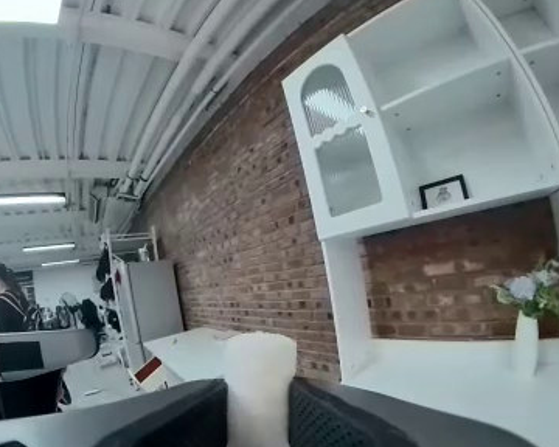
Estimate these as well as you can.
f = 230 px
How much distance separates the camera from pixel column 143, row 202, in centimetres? The z-distance from the camera to pixel column 143, row 202 is 339.5cm.
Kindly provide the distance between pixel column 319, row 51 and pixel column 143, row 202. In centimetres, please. A string stretched from pixel column 319, row 51 to pixel column 143, row 202 would measure 349.4cm.
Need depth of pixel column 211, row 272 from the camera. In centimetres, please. Seen from the camera, pixel column 211, row 272 lies at a depth of 191.3cm.
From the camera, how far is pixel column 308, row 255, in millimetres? Pixel column 308, row 255 lies at roughly 1219mm from the camera.
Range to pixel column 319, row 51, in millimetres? Pixel column 319, row 51 lies at roughly 771mm from the camera.
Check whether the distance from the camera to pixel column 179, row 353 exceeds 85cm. Yep.
